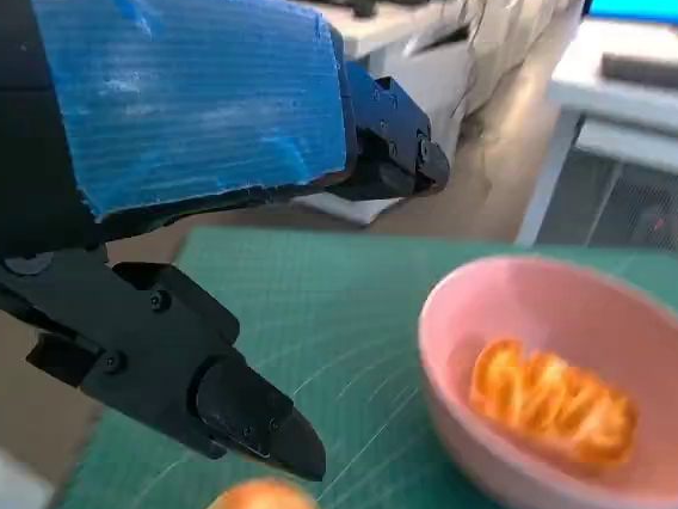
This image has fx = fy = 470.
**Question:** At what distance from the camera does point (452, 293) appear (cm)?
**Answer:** 34.8 centimeters

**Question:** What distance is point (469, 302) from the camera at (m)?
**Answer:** 0.362 meters

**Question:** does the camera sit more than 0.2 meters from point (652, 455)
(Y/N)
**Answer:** Y

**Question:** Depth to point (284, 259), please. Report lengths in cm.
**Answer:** 50.5 centimeters

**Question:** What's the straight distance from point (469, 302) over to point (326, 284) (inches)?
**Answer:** 6.3 inches

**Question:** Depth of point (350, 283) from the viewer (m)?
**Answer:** 0.479 meters

